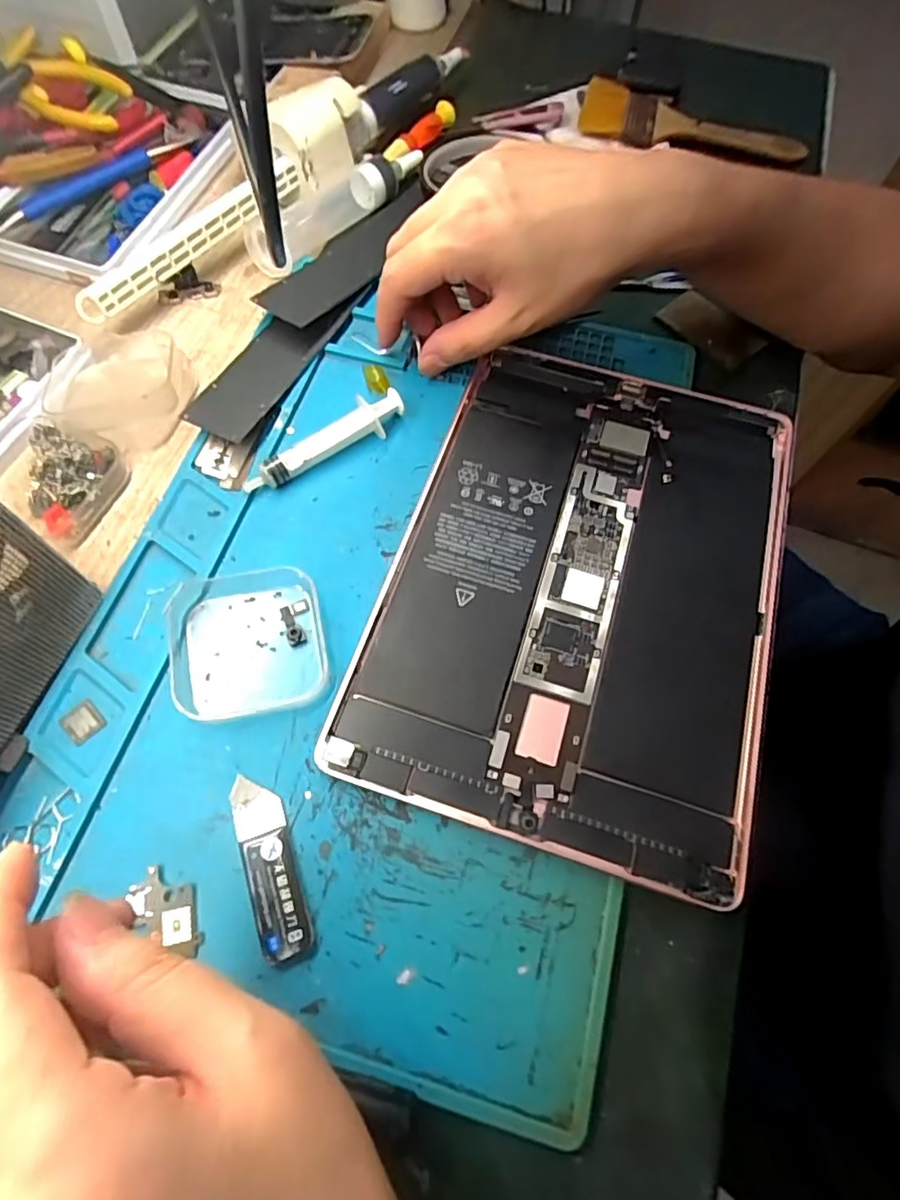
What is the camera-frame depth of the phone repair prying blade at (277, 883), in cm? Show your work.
Opposite edges: (242, 775), (290, 966)
True size across the line of sight ≈ 7.5 cm
Apparent size = √((290 - 242)² + (966 - 775)²) = 197 px
Focal length ≈ 580 px
Distance = focal length · true size / apparent size = 580 · 7.5 / 197 = 22.1 cm
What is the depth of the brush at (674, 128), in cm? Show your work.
Opposite edges: (581, 103), (805, 160)
True size across the line of sight ≈ 16.8 cm
Apparent size = √((805 - 581)² + (160 - 103)²) = 231 px
Distance = focal length · true size / apparent size = 580 · 16.8 / 231 = 42.2 cm
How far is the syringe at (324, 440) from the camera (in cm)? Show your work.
Opposite edges: (244, 484), (404, 409)
True size across the line of sight ≈ 9.0 cm
Apparent size = √((404 - 244)² + (484 - 409)²) = 177 px
Distance = focal length · true size / apparent size = 580 · 9.0 / 177 = 29.5 cm
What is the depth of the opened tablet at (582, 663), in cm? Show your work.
Opposite edges: (682, 389), (522, 845)
True size across the line of sight ≈ 22.8 cm
Apparent size = √((682 - 522)² + (845 - 389)²) = 483 px
Distance = focal length · true size / apparent size = 580 · 22.8 / 483 = 27.4 cm
